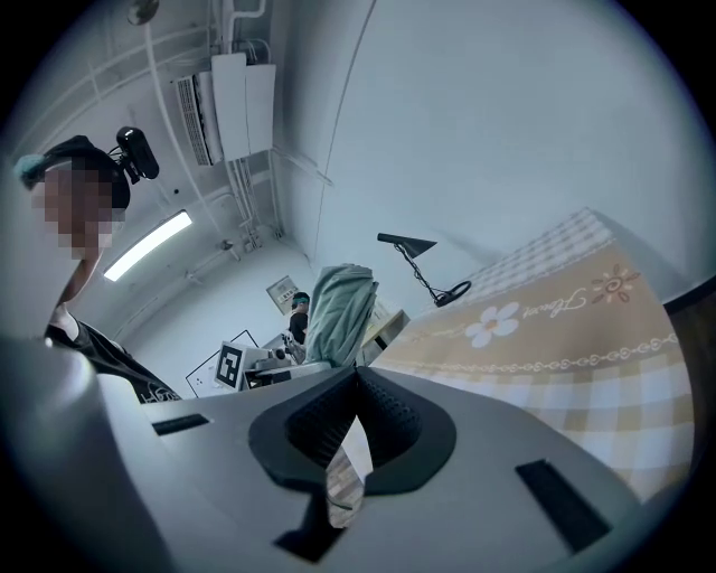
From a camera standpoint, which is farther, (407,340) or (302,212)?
(302,212)

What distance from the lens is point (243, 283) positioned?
2.522 metres

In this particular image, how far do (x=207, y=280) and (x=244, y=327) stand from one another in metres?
1.075

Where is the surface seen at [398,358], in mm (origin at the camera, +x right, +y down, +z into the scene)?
(176, 312, 673)

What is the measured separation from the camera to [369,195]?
1164mm

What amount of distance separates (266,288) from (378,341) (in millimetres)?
2021

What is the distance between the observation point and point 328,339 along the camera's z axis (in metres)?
0.183

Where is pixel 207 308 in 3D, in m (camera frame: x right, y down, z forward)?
(-2.427, 0.375, 2.196)

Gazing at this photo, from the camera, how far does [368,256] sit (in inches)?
64.34

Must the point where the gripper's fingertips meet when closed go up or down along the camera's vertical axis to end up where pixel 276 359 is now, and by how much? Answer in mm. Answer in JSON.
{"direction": "down", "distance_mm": 60}

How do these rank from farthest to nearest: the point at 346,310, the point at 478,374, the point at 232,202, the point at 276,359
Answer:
the point at 232,202 > the point at 478,374 > the point at 276,359 > the point at 346,310

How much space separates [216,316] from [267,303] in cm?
88.1

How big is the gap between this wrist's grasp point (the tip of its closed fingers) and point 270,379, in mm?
155

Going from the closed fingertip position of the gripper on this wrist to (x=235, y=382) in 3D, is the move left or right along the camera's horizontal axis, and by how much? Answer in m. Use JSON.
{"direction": "left", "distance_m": 0.151}

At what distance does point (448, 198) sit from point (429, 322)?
2.157ft

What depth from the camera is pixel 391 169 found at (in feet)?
2.993

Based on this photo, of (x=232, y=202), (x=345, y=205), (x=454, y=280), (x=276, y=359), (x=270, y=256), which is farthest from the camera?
(x=270, y=256)

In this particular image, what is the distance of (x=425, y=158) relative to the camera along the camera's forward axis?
0.724 meters

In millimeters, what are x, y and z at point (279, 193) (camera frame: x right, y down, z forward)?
(-1119, -1322, 2119)

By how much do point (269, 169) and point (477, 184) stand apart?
2.396 meters

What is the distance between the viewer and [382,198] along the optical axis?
1106mm

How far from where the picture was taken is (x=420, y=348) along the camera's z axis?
0.617 meters

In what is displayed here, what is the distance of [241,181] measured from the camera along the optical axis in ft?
5.302

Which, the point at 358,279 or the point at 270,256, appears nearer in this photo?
the point at 358,279

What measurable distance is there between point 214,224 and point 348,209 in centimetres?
174.0

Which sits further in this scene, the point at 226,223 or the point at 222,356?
the point at 226,223

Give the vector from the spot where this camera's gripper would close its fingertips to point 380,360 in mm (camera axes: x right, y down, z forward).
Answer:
(125, 326, 692)
